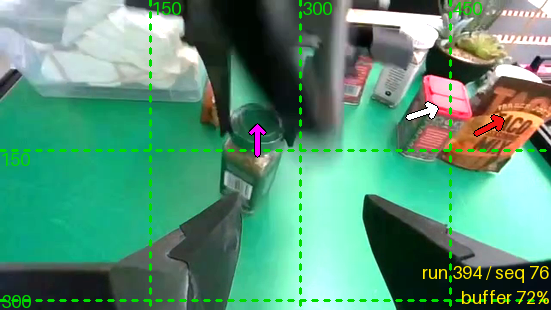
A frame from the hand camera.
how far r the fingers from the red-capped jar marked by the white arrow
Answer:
25.9 cm in a straight line.
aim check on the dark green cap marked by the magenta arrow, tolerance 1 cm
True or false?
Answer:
False.
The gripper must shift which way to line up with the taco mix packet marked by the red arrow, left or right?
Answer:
The answer is right.
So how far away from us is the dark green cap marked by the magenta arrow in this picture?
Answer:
That's 22.2 cm.
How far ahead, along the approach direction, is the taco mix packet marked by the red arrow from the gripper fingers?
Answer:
19.5 cm forward.
